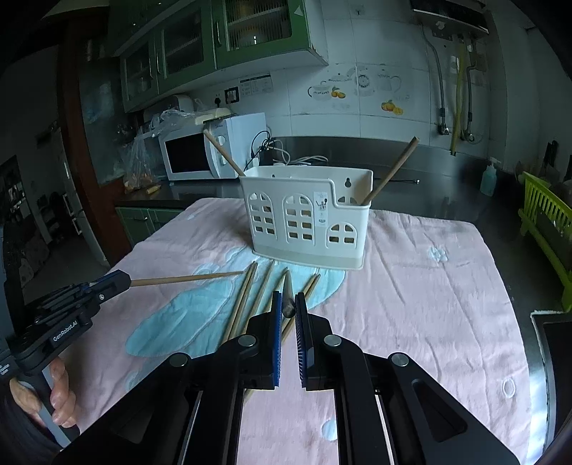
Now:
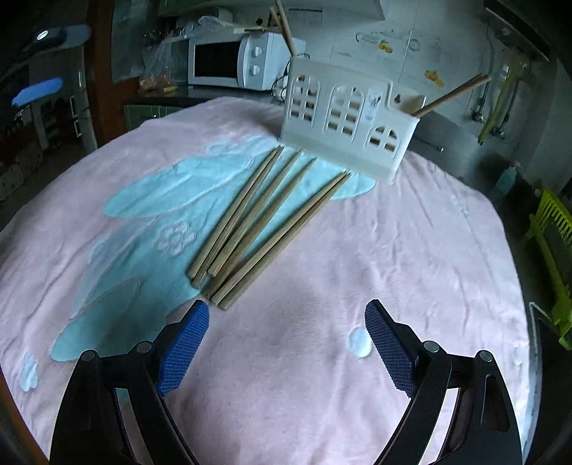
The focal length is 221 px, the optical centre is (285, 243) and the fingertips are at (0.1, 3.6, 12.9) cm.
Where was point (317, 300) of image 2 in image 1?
[295, 405]
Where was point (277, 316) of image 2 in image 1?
[267, 421]
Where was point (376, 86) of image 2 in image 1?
[320, 188]
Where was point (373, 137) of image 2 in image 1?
[331, 235]
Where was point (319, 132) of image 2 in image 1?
[284, 242]
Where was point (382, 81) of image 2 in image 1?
[324, 182]
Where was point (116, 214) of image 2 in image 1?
[137, 353]
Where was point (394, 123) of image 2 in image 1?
[347, 217]
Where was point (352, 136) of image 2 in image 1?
[313, 240]
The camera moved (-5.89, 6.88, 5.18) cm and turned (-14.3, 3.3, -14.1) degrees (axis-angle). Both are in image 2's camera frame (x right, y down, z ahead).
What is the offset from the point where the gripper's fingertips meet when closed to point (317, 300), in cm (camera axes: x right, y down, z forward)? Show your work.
In image 1: (295, 405)
Lens distortion: too large to triangulate
Depth by eye ≈ 15.5 cm
Right of the camera ≈ 2.3 cm
Down from the camera ≈ 4.2 cm
Offset = (right, down, depth) − fingertips = (2.3, 4.2, 15.5) − (0.1, 3.6, 12.9) = (2.2, 0.6, 2.6) cm
Would the fingertips close on that exact spot? no
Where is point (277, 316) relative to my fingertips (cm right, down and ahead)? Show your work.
In image 1: (267, 421)
Lens distortion: too large to triangulate
Depth by eye ≈ 14.4 cm
Right of the camera ≈ -0.6 cm
Down from the camera ≈ 5.0 cm
Offset = (right, down, depth) − fingertips = (-0.6, 5.0, 14.4) − (0.1, 3.6, 12.9) = (-0.7, 1.4, 1.5) cm
Would the fingertips close on that exact spot? maybe
